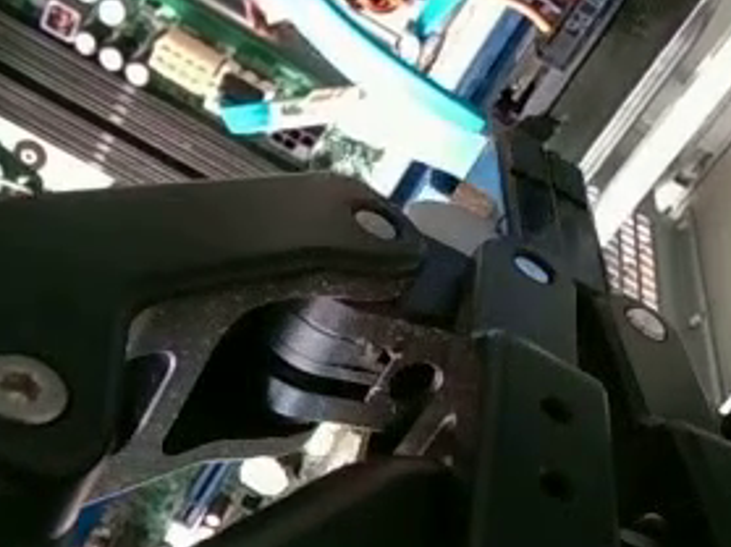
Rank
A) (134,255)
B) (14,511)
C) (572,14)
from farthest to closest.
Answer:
(572,14) → (134,255) → (14,511)

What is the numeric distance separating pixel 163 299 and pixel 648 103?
120 mm

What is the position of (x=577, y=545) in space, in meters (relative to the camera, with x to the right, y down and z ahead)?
(0.016, 0.021, 0.078)

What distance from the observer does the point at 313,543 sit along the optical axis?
0.260ft

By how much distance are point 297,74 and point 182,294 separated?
0.865 feet

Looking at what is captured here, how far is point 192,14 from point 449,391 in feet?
0.87

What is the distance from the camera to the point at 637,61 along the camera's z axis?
178mm

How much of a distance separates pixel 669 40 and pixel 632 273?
0.457 ft

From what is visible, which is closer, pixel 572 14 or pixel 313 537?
pixel 313 537

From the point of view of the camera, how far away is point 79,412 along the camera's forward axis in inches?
2.98

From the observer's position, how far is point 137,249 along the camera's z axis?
0.304 feet

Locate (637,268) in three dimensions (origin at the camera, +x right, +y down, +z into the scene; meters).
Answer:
(0.083, -0.002, 0.309)

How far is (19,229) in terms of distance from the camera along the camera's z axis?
9.0 centimetres

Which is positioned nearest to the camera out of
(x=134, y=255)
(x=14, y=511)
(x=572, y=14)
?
(x=14, y=511)

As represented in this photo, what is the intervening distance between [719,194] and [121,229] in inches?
10.55

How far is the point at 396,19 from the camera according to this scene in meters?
0.29

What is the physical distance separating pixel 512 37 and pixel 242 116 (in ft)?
0.44

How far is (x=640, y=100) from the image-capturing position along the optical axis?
183 millimetres

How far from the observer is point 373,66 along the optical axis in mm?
166

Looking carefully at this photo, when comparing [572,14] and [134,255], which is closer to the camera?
[134,255]

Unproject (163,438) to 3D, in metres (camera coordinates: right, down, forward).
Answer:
(-0.021, 0.017, 0.108)

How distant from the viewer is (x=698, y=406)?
0.11 meters
